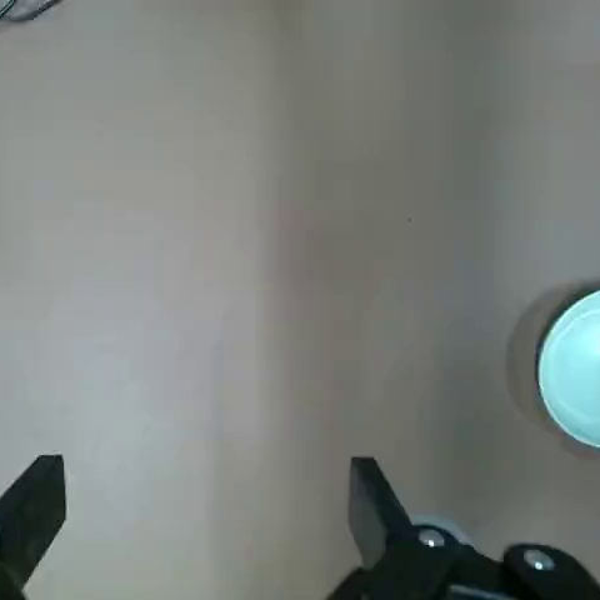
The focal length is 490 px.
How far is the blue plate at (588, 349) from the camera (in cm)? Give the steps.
Actual size ≈ 17.9 cm
Edges: (586, 296), (586, 443)
Size in the image = 443 - 296 = 147 px
Distance = focal length × actual size / size in the image = 490 × 17.9 / 147 = 59.7 cm
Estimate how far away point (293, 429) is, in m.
0.590
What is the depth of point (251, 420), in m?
0.588
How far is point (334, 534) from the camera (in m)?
0.603
